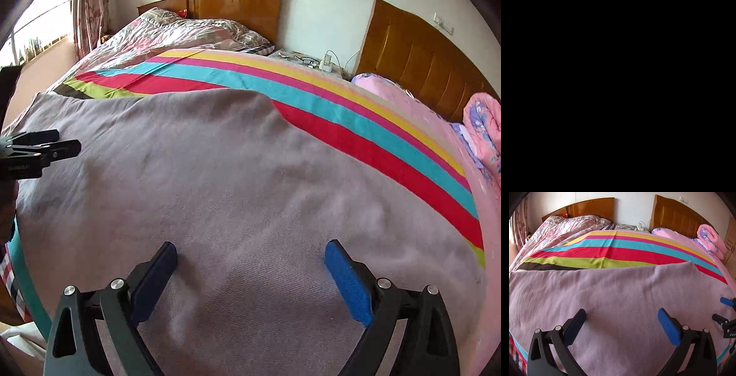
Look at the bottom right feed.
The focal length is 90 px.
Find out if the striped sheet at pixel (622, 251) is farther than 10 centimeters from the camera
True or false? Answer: True.
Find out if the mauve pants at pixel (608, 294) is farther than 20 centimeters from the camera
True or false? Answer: False.
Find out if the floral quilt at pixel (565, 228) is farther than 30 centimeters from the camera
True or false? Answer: True.
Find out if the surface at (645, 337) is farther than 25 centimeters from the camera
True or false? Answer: False.
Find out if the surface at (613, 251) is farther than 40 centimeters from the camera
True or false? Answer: False.
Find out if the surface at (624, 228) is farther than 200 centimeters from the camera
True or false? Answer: False.
